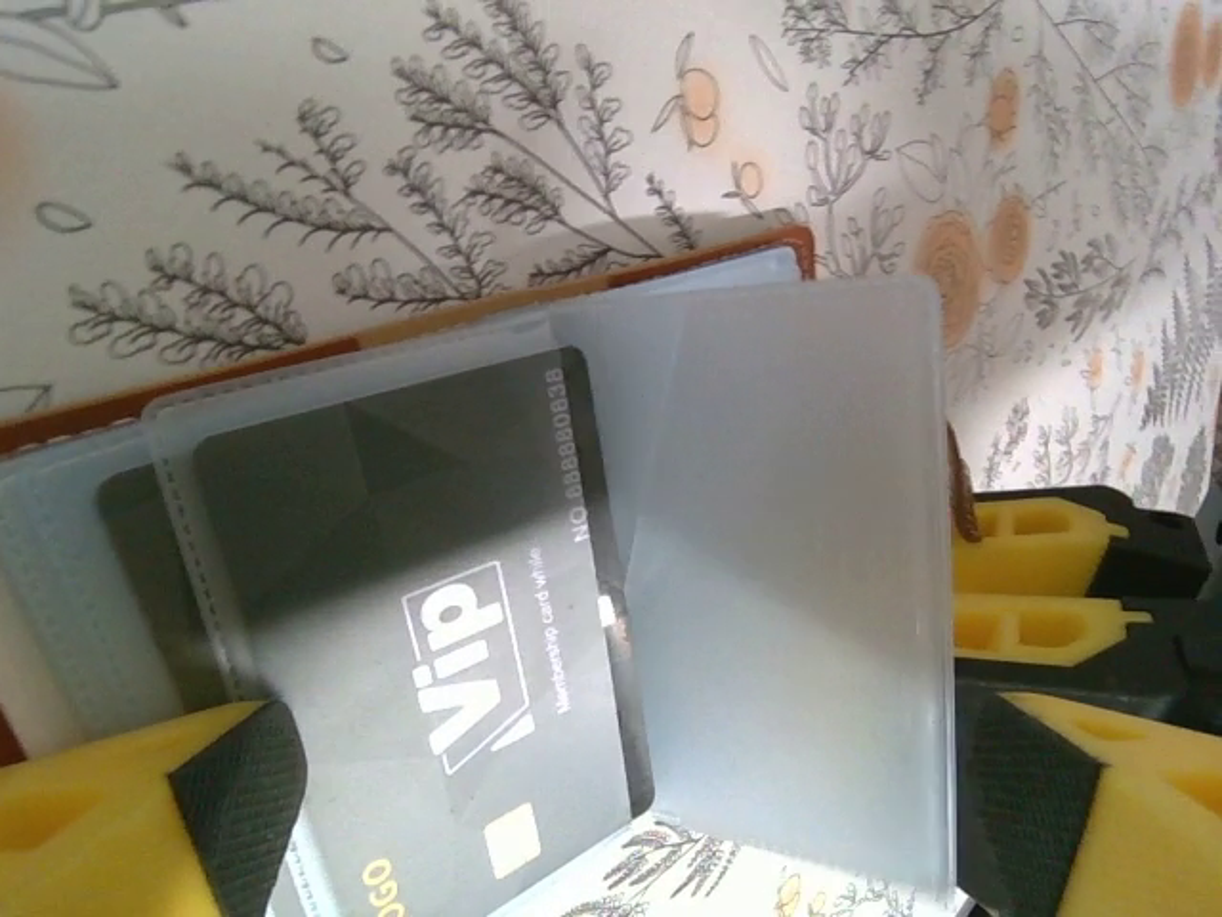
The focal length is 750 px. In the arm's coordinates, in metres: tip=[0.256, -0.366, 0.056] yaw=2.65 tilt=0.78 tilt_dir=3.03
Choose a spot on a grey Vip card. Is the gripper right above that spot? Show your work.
Grey Vip card: at (409, 533)
Spot straight below the gripper: (516, 665)
Gap right in the picture: about -0.015 m
Gap up in the picture: about 0.023 m
Picture right, in the arm's axes = (cos(yaw), sin(yaw)) = (cos(2.65), sin(2.65)) = (-0.882, 0.472)
Picture up, in the arm's axes = (-sin(yaw), cos(yaw)) = (-0.472, -0.882)
Move = gap right * picture right + gap up * picture up = -0.015 * (-0.882, 0.472) + 0.023 * (-0.472, -0.882) = (0.002, -0.027) m
Target = tip + move = (0.256, -0.366) + (0.002, -0.027) = (0.258, -0.393) m
Distance to move = sqrt(0.002^2 + (-0.027)^2) = 0.027 m
Lined up (within 0.02 m)? 0.027 >= 0.02, so no
